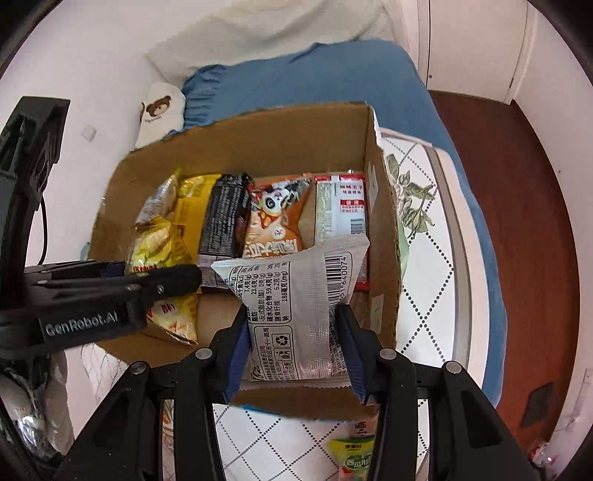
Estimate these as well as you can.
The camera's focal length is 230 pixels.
In this image, the depth of the surface at <320, 88> is roughly 737 mm.
The surface at <456, 110> and the surface at <363, 160> sit about 1514 mm from each other.
From the camera, the surface at <456, 110> is more distant than the surface at <343, 155> by 792 mm.
The range from the camera to the surface at <316, 371> is 100 mm.
The surface at <364, 365> is at a depth of 70 mm.
